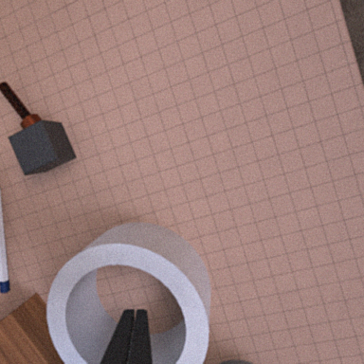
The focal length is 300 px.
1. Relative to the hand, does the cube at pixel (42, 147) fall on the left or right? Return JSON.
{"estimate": "left"}
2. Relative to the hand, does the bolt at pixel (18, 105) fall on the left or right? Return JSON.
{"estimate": "left"}
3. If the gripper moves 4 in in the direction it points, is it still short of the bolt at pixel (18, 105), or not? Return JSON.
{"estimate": false}
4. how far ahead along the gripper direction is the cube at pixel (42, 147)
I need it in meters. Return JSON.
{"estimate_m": 0.036}
